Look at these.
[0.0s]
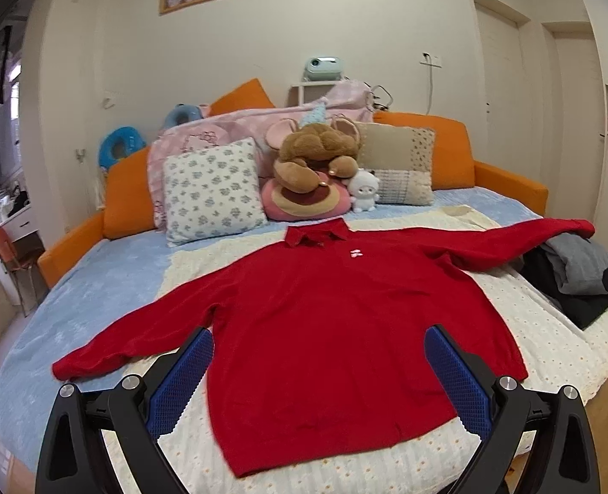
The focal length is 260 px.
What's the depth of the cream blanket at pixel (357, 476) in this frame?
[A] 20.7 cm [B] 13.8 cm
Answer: A
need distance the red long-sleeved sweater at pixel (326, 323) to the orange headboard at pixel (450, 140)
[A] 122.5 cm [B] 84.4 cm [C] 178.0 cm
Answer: A
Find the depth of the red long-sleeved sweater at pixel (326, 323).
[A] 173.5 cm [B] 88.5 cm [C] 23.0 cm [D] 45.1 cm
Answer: D
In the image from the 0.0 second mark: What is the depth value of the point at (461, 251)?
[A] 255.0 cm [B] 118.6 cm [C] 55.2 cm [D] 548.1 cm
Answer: C
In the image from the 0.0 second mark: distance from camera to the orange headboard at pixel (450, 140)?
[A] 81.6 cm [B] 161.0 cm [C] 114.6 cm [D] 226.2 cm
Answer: C
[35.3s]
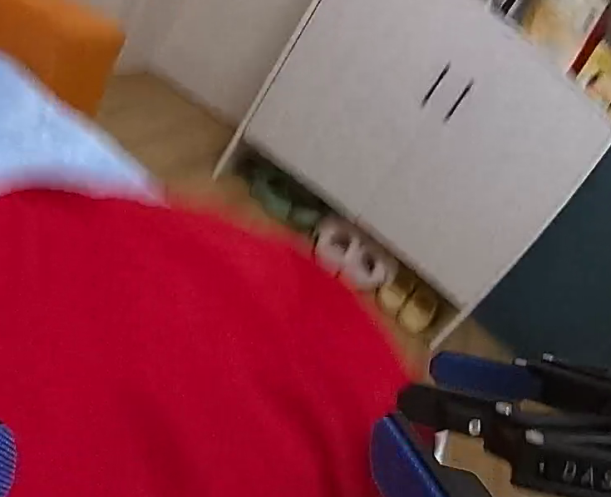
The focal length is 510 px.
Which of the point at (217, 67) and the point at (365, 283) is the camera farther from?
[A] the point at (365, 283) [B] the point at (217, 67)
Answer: B
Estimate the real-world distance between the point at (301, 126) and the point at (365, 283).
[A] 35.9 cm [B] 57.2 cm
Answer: B
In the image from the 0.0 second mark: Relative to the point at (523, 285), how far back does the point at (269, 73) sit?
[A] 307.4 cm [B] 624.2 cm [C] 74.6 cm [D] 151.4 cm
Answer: C
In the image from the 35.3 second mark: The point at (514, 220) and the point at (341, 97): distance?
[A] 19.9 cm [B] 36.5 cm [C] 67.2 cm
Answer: C
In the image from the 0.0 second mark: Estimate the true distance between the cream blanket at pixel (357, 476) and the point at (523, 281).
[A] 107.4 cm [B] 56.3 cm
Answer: B
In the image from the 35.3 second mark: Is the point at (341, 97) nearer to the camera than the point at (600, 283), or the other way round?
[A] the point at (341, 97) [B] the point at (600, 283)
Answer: A
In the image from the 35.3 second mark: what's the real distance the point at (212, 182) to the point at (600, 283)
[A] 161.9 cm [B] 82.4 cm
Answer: A
